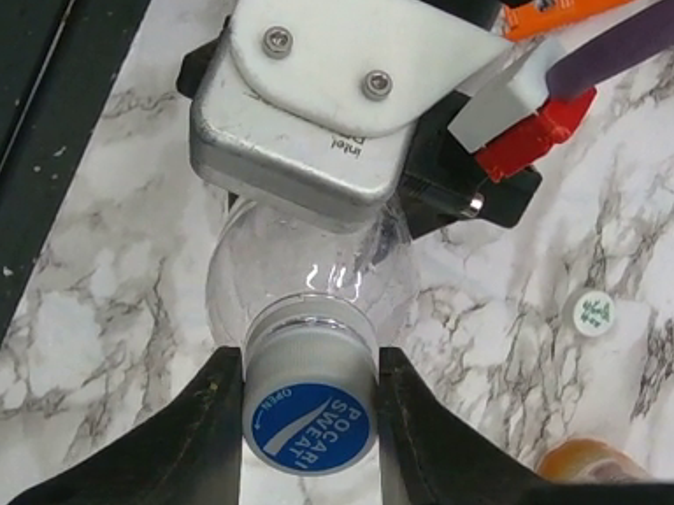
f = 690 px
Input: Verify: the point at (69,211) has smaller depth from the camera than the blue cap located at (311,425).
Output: No
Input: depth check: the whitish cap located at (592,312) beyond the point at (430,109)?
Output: Yes
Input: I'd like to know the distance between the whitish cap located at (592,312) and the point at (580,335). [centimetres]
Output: 2.0
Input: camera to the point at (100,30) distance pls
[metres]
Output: 0.371
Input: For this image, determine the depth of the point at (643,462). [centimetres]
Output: 45.2
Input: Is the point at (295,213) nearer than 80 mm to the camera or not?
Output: No
